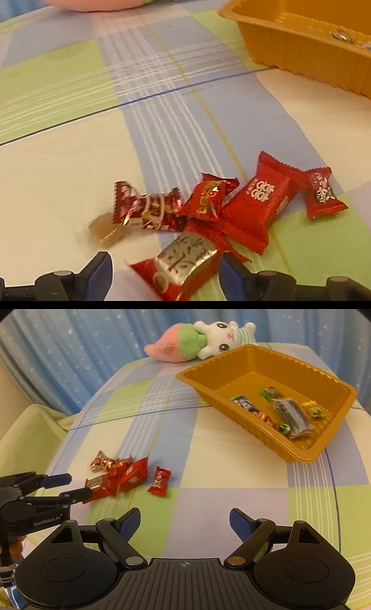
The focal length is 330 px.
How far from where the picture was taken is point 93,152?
0.931 ft

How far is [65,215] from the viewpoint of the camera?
239 millimetres

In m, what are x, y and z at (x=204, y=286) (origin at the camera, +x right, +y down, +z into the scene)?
(0.013, 0.086, 0.194)

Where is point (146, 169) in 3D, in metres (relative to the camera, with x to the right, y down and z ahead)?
(-0.033, 0.015, 0.266)

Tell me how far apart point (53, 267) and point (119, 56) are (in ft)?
0.903

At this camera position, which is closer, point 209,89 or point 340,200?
point 340,200

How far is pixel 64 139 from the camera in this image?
0.981ft

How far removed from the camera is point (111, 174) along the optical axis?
265 mm

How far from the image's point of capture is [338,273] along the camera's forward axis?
0.624 ft

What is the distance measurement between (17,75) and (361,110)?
42.3 cm

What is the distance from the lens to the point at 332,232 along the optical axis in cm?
21.2

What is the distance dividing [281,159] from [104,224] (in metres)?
0.149

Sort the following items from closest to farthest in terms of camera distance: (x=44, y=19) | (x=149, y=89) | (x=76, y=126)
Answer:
(x=76, y=126) → (x=149, y=89) → (x=44, y=19)

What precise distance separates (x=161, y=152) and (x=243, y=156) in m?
0.070

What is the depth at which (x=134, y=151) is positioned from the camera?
0.923 ft

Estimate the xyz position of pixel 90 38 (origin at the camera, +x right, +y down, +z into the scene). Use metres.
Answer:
(-0.136, -0.165, 0.444)

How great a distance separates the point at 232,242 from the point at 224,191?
0.036 m

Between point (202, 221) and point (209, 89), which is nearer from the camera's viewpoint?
point (202, 221)

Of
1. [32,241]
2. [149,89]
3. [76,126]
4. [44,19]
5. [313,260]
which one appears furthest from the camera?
[44,19]

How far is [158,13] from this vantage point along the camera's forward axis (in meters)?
0.482

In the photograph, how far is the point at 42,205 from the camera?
0.247m

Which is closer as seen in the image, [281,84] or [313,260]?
[313,260]

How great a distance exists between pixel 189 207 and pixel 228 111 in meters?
0.122
